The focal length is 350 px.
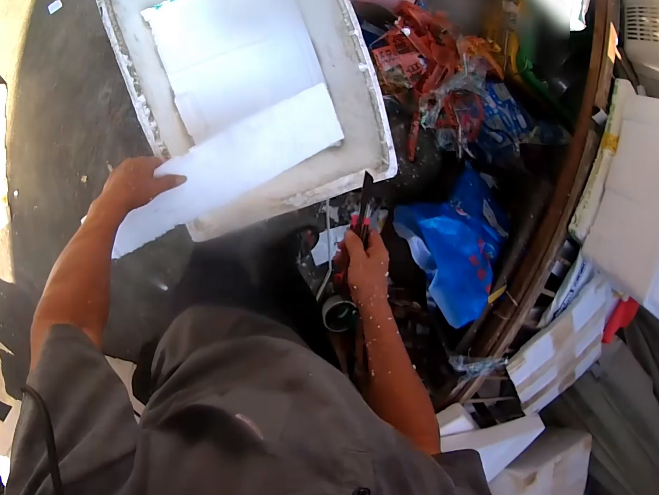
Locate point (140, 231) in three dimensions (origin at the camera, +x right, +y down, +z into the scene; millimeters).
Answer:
(-326, -28, 541)

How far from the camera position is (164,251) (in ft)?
4.090

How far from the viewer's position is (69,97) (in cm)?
86.6

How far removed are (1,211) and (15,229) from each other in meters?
0.135

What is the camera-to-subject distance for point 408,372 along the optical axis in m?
0.478

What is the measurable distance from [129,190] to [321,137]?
14.66 inches

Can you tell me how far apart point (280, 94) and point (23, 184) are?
1.063 metres

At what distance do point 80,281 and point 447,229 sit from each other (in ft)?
2.534

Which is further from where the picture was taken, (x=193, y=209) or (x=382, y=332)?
(x=193, y=209)

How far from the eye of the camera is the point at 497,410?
1.456 m

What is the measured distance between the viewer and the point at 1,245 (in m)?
0.993

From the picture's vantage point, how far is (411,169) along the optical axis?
1.020 m

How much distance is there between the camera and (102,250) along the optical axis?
1.218ft

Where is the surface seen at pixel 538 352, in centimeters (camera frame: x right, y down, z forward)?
(60.1, 28.3, 80.8)

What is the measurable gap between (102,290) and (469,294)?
2.403 ft

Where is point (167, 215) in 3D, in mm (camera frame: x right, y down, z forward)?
(-282, -56, 561)

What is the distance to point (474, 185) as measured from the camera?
36.17 inches

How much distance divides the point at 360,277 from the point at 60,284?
41.1 centimetres

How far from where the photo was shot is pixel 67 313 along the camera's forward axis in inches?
11.59
